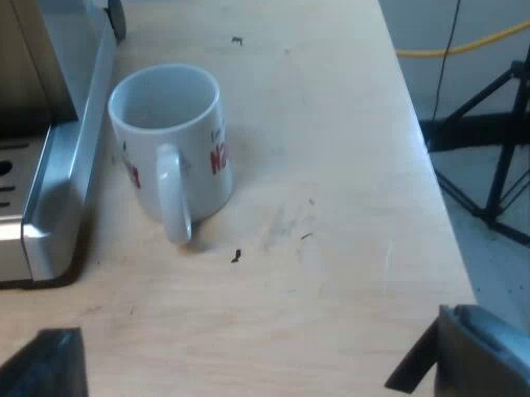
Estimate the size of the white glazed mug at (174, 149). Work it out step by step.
Real size: about 13.4 cm
Edges: (156, 66), (194, 237)
Apparent size = sqrt((194 - 156)^2 + (237 - 66)^2) = 175 px
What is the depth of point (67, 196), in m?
0.464
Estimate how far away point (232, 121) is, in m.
0.584
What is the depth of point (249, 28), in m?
0.689
